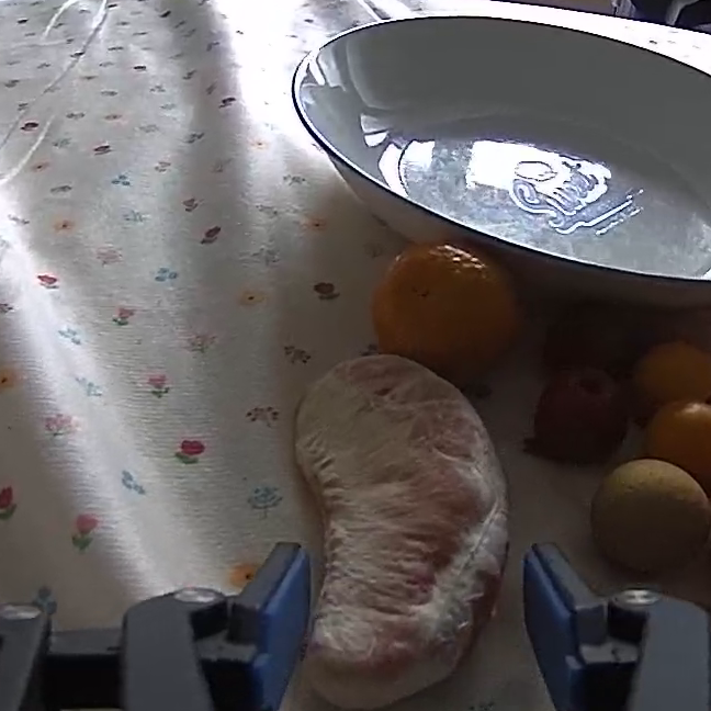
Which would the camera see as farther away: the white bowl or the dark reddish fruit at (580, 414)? The white bowl
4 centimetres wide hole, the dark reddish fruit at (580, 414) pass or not Yes
